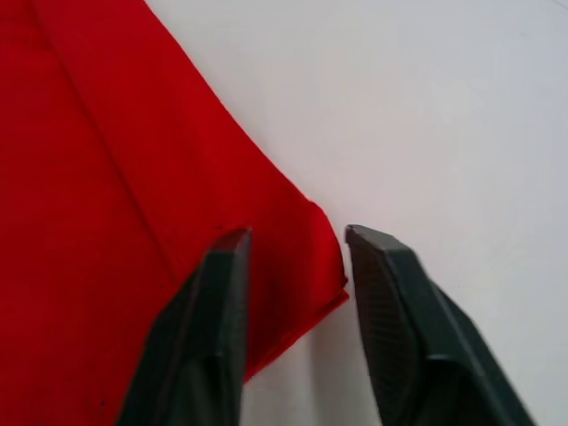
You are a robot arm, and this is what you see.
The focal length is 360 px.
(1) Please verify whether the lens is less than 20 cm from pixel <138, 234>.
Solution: yes
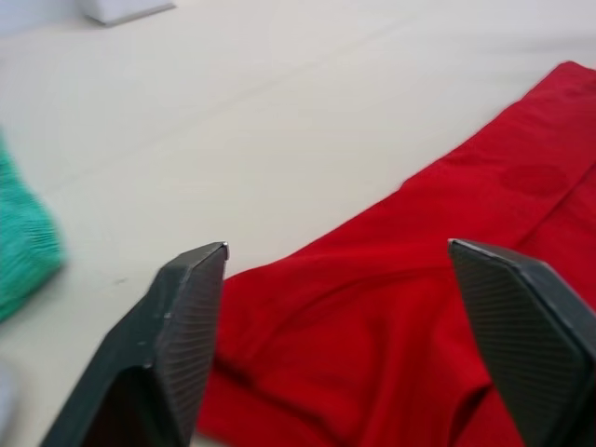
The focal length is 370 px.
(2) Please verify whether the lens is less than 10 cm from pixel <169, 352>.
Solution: yes
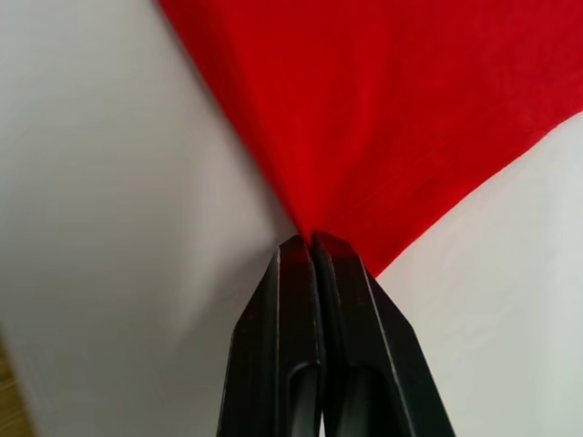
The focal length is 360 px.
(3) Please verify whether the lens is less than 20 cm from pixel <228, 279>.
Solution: yes
